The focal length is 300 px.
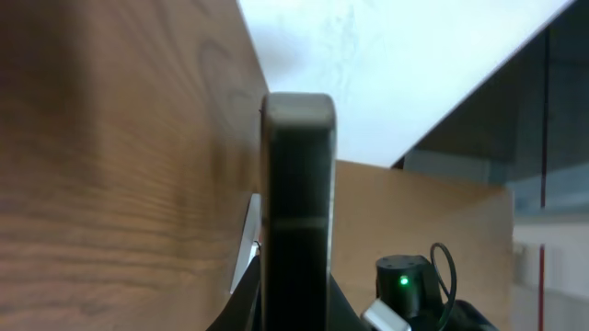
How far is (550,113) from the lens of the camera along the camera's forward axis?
2566 millimetres

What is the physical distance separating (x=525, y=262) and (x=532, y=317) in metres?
0.44

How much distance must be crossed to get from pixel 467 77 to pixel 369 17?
19.3 cm

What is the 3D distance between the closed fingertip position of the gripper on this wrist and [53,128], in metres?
0.15

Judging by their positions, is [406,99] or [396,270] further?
[406,99]

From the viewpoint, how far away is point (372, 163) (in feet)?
3.40

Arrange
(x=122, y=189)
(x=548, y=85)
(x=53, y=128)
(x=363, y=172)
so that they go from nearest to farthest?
(x=53, y=128) → (x=122, y=189) → (x=363, y=172) → (x=548, y=85)

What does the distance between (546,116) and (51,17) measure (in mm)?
3341

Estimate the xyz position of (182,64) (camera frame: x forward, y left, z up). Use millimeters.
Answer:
(276, 106, 94)

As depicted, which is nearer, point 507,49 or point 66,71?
point 66,71

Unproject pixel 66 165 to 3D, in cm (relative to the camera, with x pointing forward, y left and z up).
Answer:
(17.2, 13.4, 0.1)

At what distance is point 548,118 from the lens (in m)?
2.56

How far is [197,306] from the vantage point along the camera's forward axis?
1.396 feet

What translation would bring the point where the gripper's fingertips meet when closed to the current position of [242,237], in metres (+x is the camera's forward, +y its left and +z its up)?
(0.510, 0.110, -0.111)

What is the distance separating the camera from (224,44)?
0.36 m

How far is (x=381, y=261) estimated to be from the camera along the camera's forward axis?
1.321 feet

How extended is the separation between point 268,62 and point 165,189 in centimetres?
31.4

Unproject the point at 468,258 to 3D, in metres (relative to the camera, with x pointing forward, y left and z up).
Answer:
(0.952, -0.551, -0.298)

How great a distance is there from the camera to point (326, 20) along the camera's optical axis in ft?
1.26

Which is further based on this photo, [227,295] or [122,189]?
[227,295]

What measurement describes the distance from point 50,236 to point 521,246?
3.32m

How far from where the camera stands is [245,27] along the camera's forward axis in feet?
1.38

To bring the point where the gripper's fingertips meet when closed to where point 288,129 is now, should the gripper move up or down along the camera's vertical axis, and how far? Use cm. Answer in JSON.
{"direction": "up", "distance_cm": 4.1}

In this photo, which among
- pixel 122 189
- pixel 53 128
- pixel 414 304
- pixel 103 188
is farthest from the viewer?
pixel 414 304

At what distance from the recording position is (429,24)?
1.172 ft

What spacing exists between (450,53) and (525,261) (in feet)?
9.85

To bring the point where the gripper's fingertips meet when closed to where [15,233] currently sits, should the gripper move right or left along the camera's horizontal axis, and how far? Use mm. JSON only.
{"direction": "left", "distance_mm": 141}
